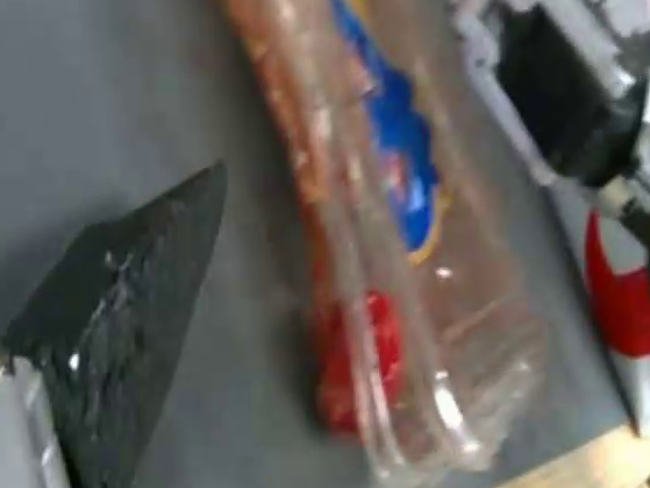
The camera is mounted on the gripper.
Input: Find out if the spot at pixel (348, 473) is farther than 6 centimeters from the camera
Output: yes
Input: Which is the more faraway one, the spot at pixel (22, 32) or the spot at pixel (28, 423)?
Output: the spot at pixel (22, 32)
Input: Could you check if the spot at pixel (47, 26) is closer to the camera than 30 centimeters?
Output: yes
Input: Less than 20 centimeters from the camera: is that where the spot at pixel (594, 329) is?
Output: no
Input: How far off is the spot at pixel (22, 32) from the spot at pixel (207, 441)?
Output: approx. 7.8 centimeters
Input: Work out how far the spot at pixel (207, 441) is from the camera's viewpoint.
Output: approx. 12.8 centimeters
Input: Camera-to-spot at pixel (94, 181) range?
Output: approx. 13.0 centimeters
